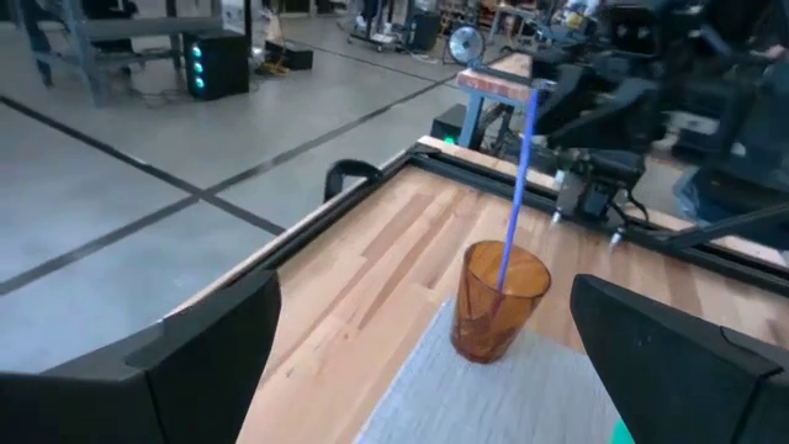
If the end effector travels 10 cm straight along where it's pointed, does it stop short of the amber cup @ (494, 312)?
Yes.
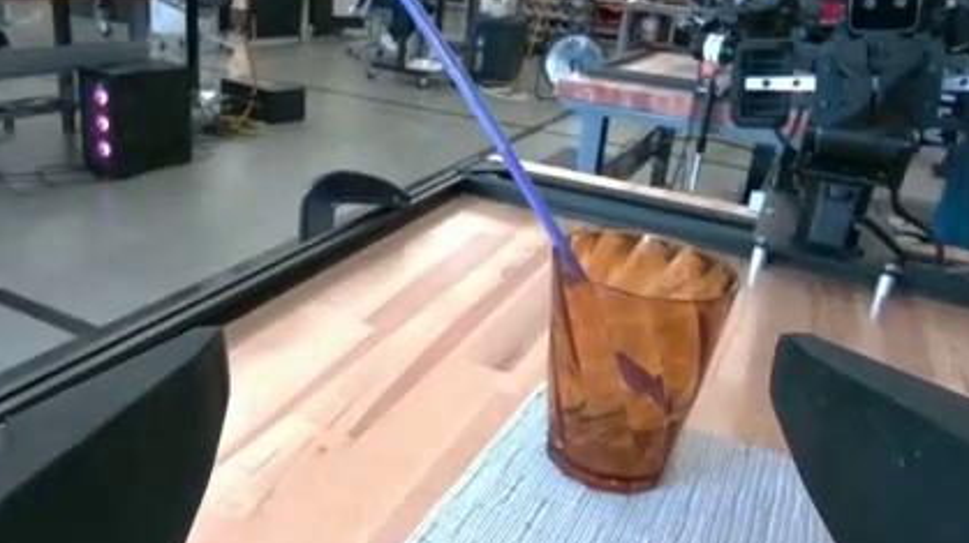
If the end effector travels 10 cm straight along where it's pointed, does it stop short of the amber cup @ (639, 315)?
Yes.
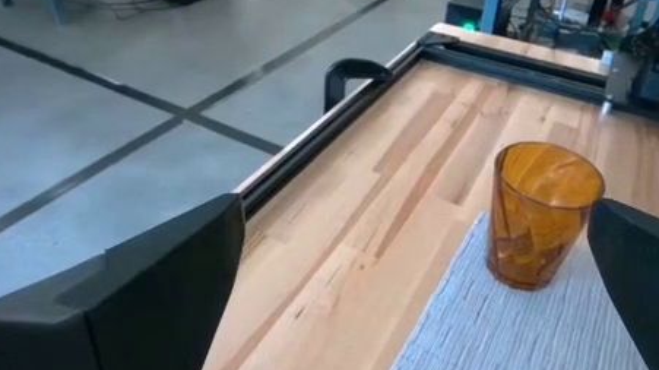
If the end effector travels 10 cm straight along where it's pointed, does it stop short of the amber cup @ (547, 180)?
Yes.
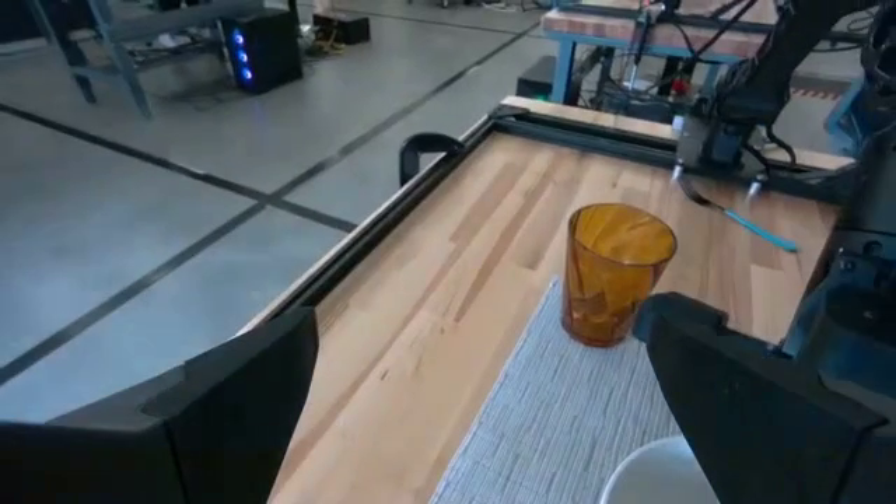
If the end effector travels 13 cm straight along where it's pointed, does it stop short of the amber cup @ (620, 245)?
Yes.
